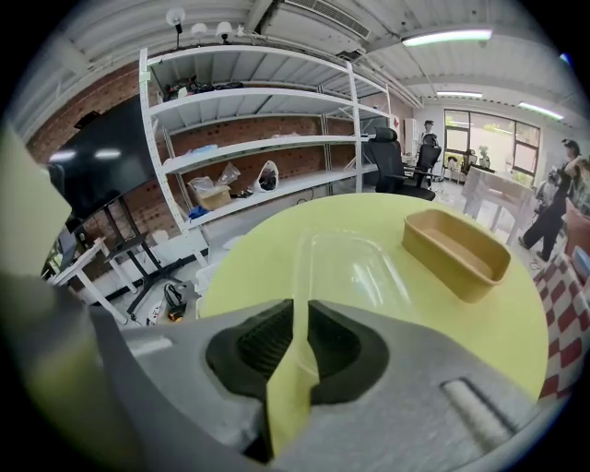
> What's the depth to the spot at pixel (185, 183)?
122.2 cm
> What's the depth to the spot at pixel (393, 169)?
137.1 cm
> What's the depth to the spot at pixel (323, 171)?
199.8 cm
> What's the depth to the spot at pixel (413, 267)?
17.3 cm
